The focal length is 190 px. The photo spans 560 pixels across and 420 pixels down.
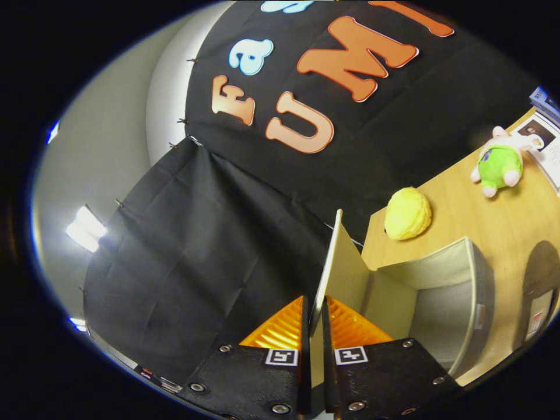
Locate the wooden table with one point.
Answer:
[494, 221]

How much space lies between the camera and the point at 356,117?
596 mm

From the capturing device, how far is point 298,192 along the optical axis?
3.603 feet

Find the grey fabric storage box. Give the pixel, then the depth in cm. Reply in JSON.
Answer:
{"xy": [447, 303], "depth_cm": 21.7}

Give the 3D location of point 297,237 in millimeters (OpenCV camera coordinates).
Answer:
(93, 167, 1014)

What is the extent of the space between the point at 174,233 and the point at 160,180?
432 millimetres

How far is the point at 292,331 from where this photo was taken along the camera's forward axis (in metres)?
0.083

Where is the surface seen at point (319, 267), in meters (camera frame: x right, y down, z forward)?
(0.210, 0.360, 0.982)

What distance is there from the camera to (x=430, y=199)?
0.479 meters

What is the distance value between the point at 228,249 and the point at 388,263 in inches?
29.65

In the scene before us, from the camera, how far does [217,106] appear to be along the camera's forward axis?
0.897m

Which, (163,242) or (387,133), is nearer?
(387,133)

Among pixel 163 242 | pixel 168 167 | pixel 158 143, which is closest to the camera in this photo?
pixel 163 242

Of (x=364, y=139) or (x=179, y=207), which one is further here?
(x=179, y=207)

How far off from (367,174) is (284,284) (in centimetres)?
73.1

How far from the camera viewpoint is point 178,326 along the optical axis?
2.264ft

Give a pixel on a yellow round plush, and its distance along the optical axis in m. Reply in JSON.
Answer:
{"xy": [408, 213], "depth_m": 0.427}

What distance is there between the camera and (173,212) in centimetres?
100.0

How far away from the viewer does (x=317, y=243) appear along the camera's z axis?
3.261 ft

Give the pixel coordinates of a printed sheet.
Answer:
[557,153]

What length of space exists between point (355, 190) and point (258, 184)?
55.9 cm
